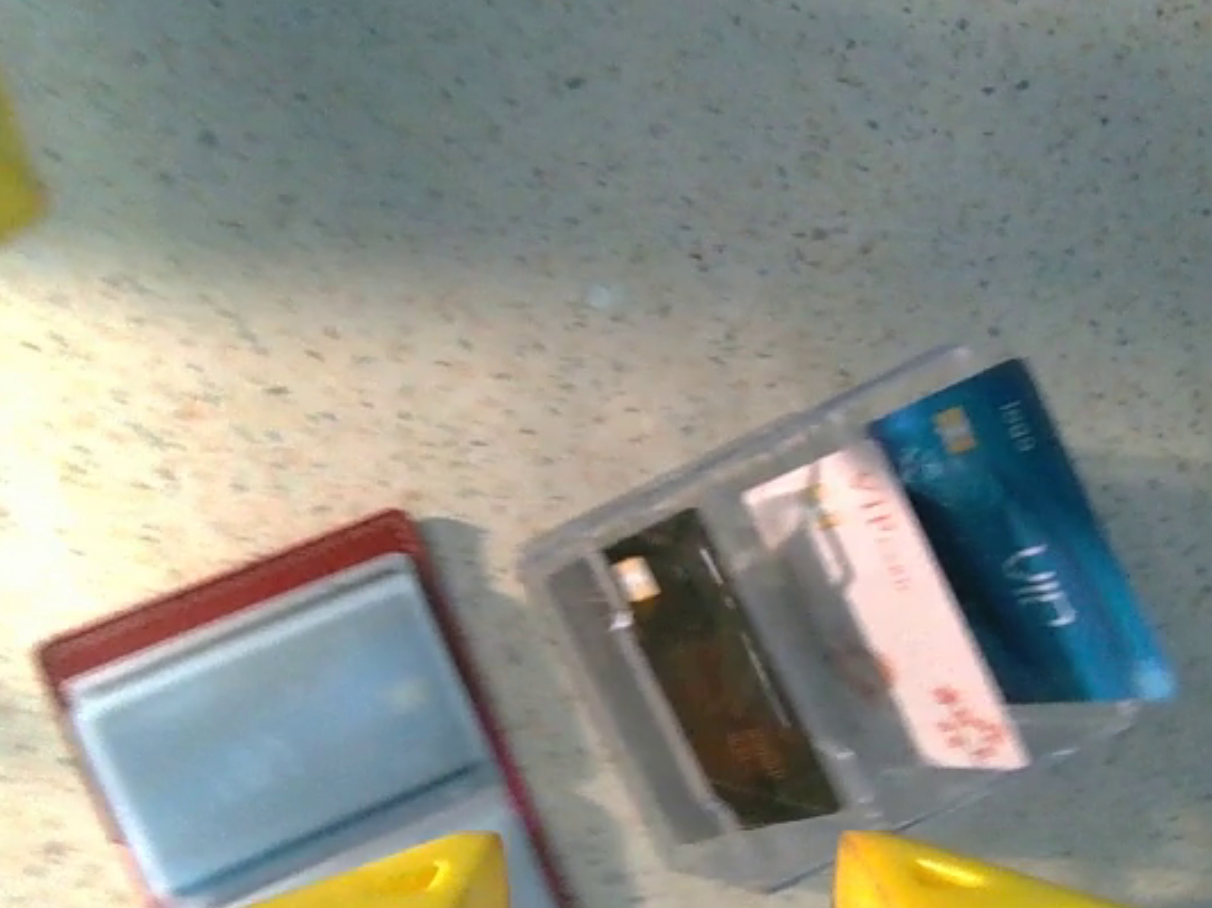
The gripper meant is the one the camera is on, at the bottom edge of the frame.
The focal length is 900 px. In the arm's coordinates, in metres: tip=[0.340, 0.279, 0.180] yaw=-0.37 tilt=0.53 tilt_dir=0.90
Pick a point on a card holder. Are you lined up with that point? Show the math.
Card holder: pixel (268, 746)
Going straight down, the gripper lands at: (571, 692)
Gap right in the picture ≈ -0.081 m
Gap up in the picture ≈ -0.011 m
Picture right, in the arm's axes = (cos(yaw), sin(yaw)) = (cos(-0.37), sin(-0.37)) = (0.932, -0.362)
Picture up, in the arm's axes = (-sin(yaw), cos(yaw)) = (0.362, 0.932)
Move = gap right * picture right + gap up * picture up = -0.081 * (0.932, -0.362) + (-0.011) * (0.362, 0.932) = (-0.079, 0.019) m
Target = tip + move = (0.340, 0.279) + (-0.079, 0.019) = (0.261, 0.298) m
Distance to move = sqrt((-0.079)^2 + 0.019^2) = 0.081 m
Lined up (within 0.02 m)? 0.081 >= 0.02, so no
